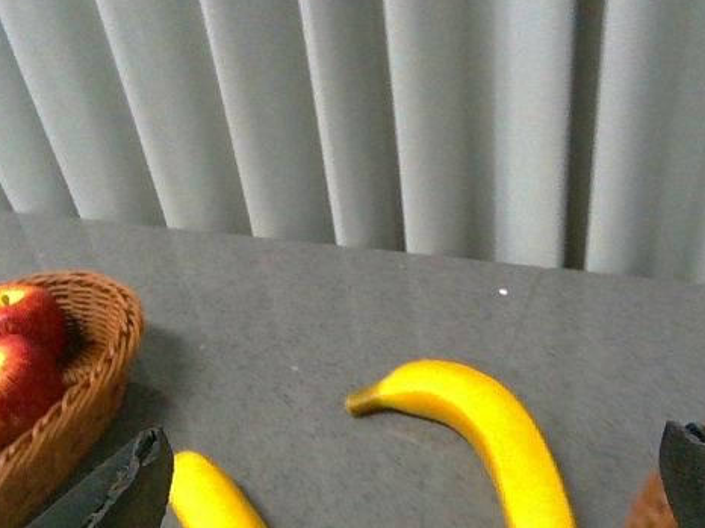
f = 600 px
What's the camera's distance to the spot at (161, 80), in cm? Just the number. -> 64.9
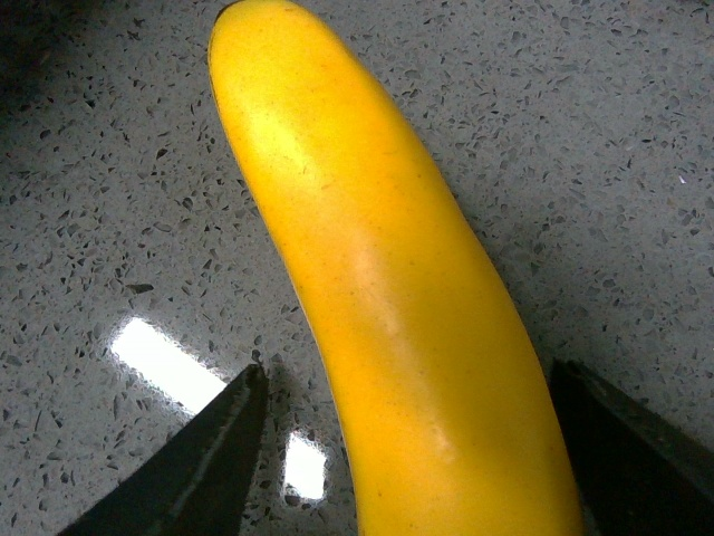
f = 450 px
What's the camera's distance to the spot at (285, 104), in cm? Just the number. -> 9.0
